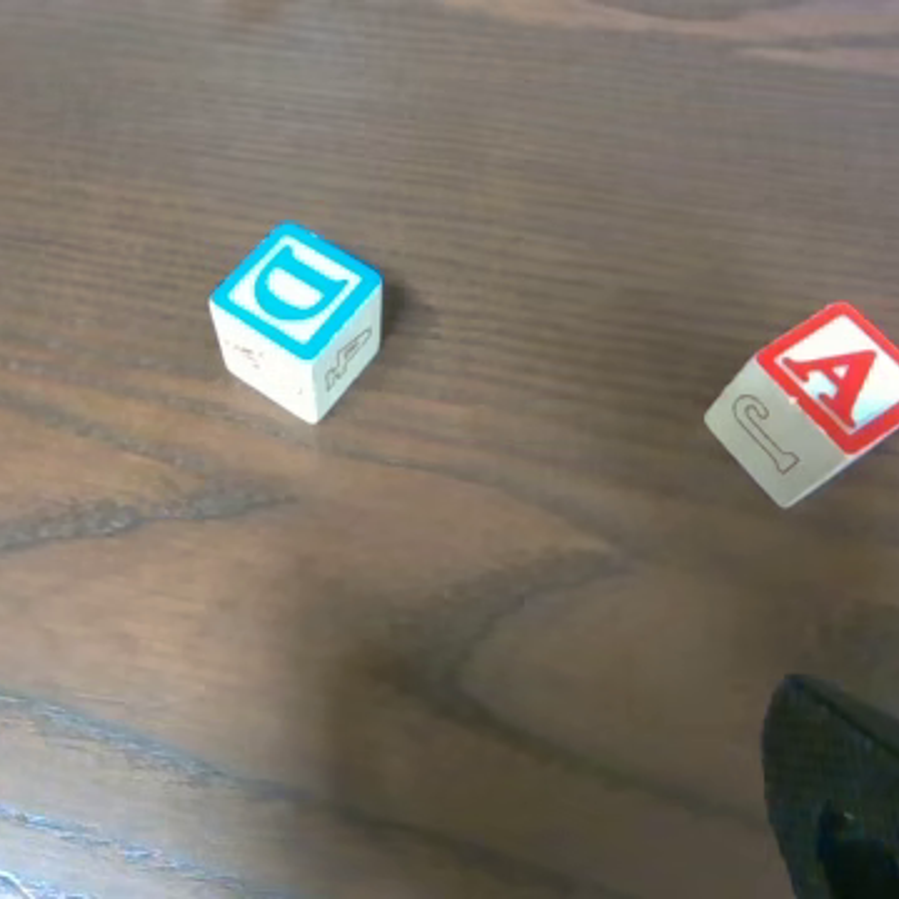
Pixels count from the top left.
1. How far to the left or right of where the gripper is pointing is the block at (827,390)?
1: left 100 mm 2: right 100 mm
2
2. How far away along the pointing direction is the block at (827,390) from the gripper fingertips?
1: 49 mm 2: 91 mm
2
